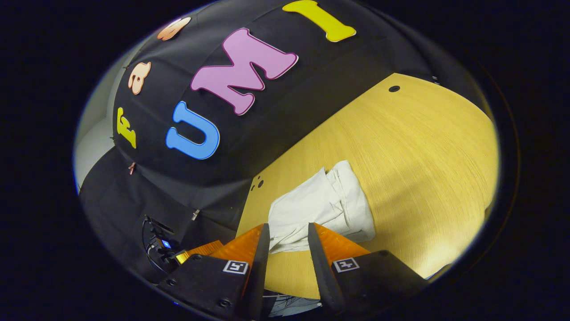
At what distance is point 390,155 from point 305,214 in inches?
11.27

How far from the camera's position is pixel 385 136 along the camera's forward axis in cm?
33.4

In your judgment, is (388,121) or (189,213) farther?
(189,213)

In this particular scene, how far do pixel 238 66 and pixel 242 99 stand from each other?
0.18m

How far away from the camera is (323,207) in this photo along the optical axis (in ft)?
1.07

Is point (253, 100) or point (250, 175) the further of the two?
point (250, 175)

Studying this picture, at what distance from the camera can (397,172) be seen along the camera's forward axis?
0.814ft

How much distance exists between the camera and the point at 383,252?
0.06 meters

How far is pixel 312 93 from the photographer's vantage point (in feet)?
1.88

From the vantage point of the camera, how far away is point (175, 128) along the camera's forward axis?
599 millimetres

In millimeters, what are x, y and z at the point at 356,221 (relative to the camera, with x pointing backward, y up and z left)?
(-237, -130, -140)

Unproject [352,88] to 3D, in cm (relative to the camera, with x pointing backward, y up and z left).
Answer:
(-54.6, 41.8, -32.1)

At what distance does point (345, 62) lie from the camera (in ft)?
1.46

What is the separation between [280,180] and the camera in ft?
2.35

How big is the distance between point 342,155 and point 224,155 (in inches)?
25.36

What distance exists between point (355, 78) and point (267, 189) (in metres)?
0.80

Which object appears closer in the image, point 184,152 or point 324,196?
point 324,196
